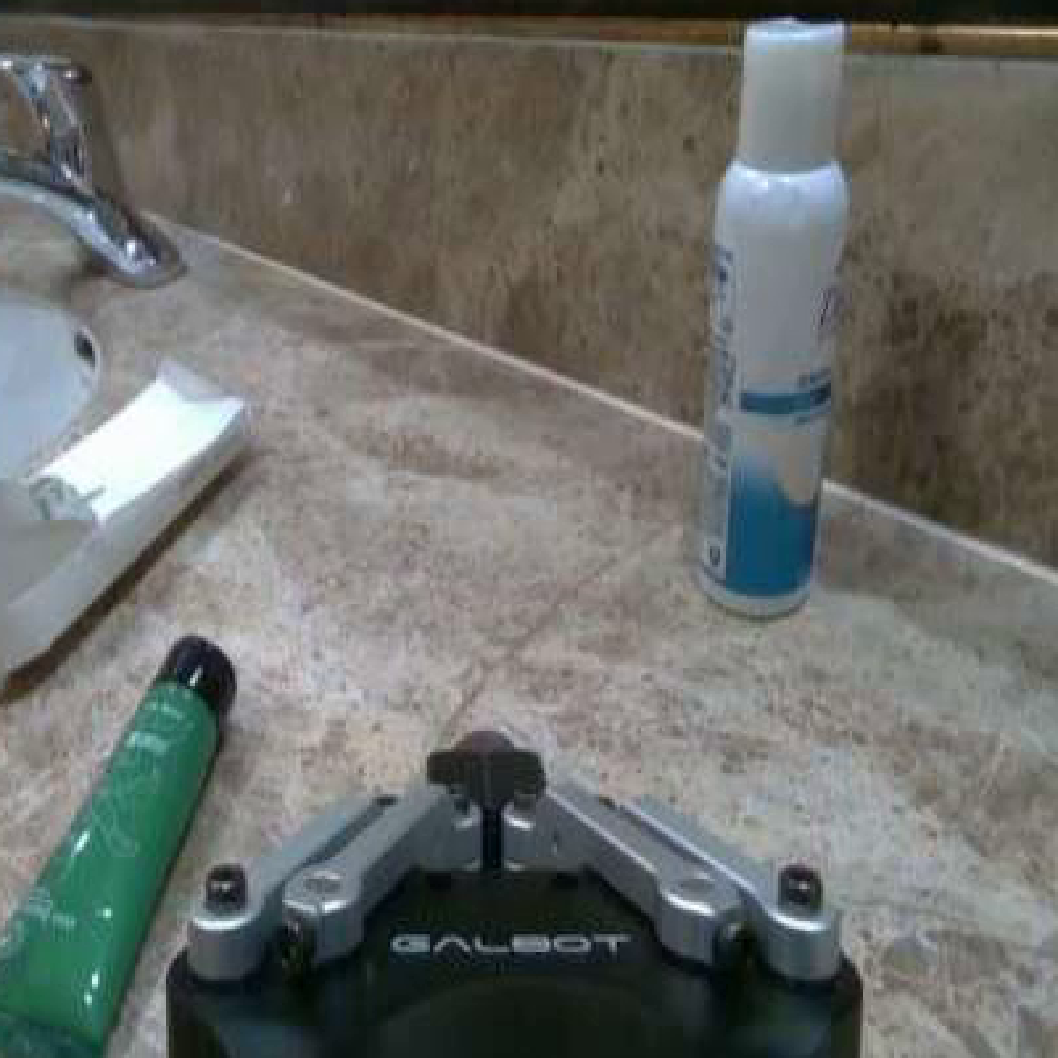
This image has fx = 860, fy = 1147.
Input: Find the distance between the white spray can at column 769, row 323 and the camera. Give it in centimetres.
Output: 25.6 centimetres.
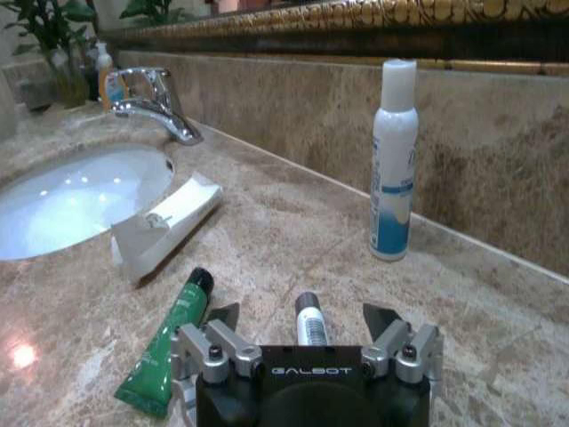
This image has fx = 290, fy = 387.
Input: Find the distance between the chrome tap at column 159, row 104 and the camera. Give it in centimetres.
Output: 62.4 centimetres.
